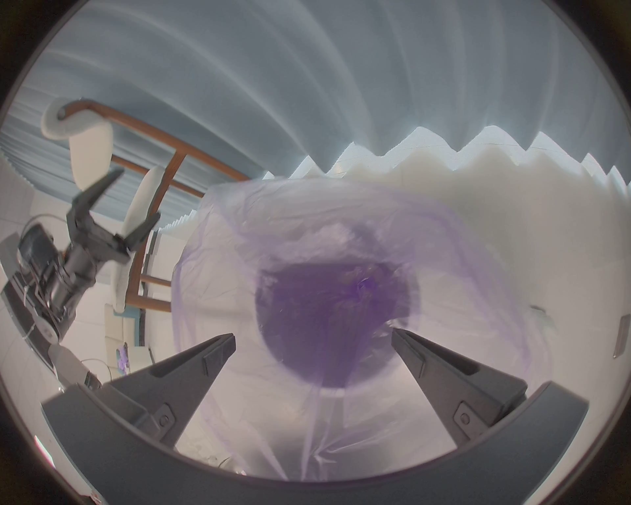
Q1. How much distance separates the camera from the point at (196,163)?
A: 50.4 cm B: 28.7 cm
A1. A

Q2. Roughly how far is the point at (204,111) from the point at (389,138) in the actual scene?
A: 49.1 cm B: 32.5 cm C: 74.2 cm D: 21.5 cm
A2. A

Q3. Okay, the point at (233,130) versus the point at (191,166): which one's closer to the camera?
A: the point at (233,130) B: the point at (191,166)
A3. A

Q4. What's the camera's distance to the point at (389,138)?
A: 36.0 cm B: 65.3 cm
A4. A

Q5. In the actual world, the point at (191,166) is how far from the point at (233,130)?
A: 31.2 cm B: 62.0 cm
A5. A

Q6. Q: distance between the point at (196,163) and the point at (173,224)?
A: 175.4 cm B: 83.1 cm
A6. A

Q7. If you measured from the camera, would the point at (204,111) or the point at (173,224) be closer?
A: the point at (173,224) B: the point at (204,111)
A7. B

